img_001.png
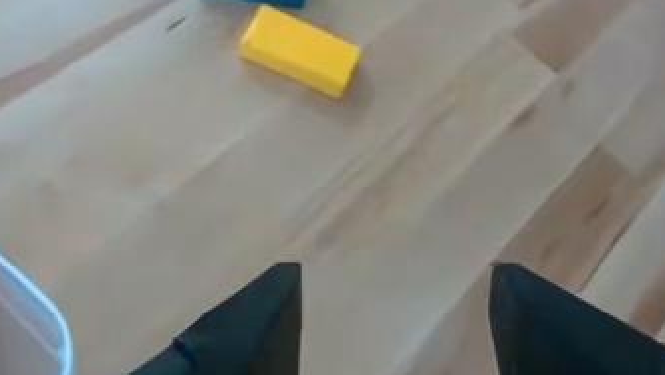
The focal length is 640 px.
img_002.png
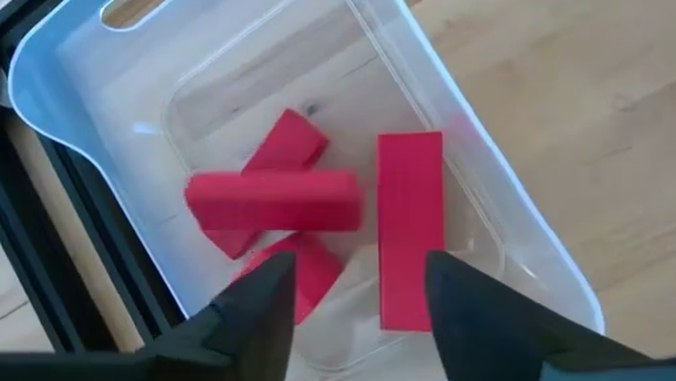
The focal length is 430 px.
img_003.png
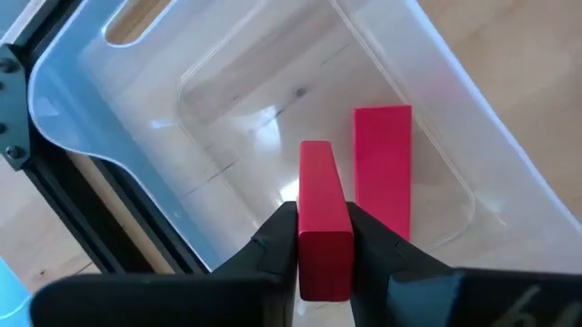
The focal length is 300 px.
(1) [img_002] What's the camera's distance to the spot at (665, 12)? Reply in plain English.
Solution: It's roughly 18.6cm from the lens.
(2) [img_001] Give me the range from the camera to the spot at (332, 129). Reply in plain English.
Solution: About 34.7cm.
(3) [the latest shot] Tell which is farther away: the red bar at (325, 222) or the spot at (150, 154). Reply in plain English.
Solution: The spot at (150, 154) is further away.
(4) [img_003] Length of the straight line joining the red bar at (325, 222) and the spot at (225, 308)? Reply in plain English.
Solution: Around 5.1cm.
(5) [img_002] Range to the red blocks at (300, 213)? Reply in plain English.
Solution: The red blocks at (300, 213) sits about 17.3cm away.
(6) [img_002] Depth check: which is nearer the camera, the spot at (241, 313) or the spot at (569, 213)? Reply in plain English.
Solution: The spot at (241, 313) is nearer.
